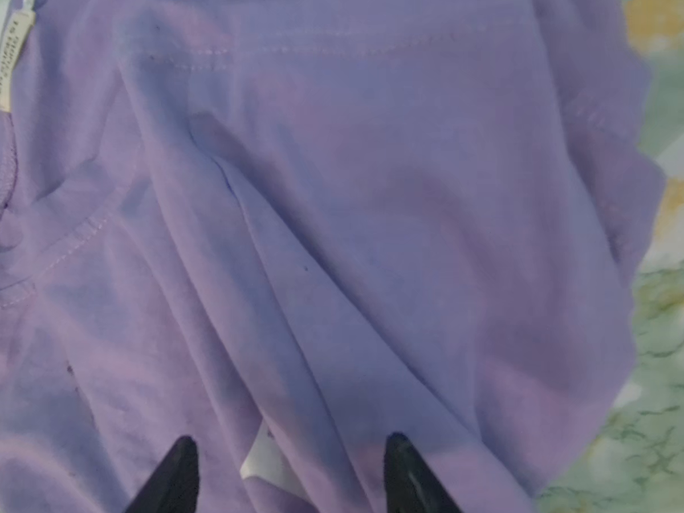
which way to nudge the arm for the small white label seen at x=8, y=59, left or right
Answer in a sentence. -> The side of the gripper that the small white label seen at x=8, y=59 is on is the left.
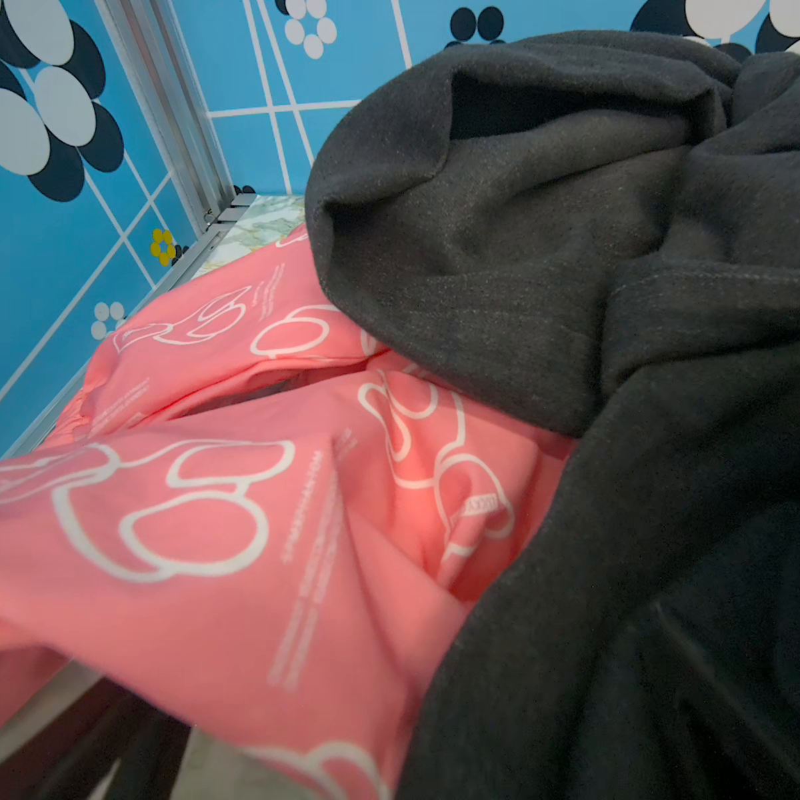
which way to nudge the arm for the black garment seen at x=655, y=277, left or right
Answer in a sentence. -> The side of the gripper that the black garment seen at x=655, y=277 is on is the right.
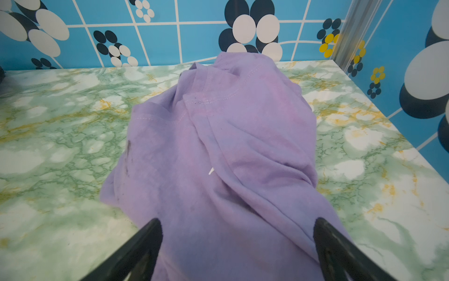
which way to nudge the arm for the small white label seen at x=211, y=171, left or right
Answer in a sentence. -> The side of the gripper that the small white label seen at x=211, y=171 is on is the left.
